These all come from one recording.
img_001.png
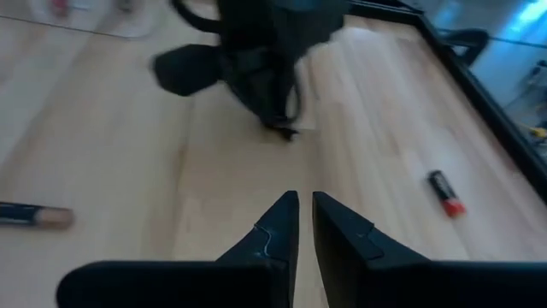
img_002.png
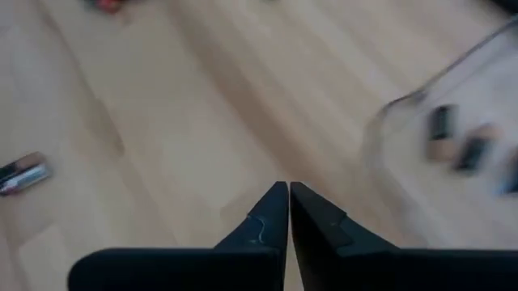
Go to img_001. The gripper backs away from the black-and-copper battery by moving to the left.
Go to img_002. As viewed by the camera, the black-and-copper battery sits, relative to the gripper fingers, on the left.
